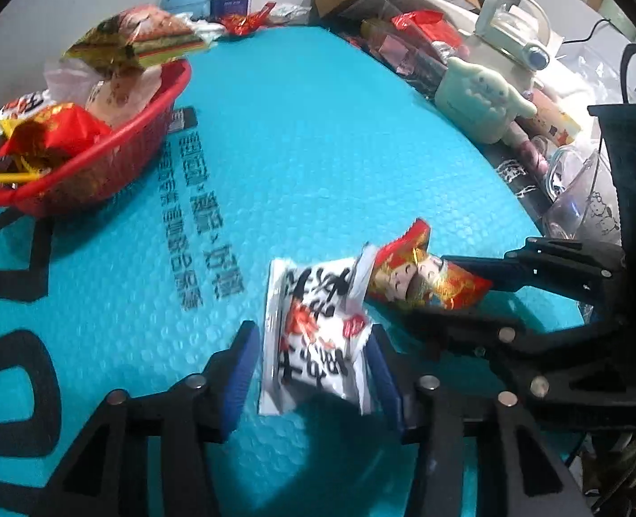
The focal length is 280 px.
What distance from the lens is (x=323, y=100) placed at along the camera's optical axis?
224 mm

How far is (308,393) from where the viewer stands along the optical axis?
113 millimetres

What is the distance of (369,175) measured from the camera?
7.28 inches

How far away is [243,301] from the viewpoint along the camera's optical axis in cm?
13.0

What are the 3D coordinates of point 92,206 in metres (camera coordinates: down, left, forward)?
(-0.035, 0.150, 0.136)

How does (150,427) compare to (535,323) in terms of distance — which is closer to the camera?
(150,427)

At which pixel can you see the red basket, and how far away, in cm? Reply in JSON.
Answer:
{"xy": [87, 153], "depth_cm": 8.7}

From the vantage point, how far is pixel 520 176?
0.26 metres

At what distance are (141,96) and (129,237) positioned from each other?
0.08 m

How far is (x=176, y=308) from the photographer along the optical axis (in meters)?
0.12

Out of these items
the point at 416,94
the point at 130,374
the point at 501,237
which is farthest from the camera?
the point at 416,94

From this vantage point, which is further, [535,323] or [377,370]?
[535,323]

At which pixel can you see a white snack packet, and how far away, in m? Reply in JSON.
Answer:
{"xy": [316, 341], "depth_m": 0.098}

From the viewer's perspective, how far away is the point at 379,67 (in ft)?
0.92

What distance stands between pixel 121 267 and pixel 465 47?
1.133 feet

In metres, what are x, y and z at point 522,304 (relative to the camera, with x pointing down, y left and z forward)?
(0.033, -0.149, 0.157)

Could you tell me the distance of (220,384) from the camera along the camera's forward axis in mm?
76

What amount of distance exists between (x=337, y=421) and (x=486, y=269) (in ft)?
0.36

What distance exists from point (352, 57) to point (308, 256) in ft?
0.99
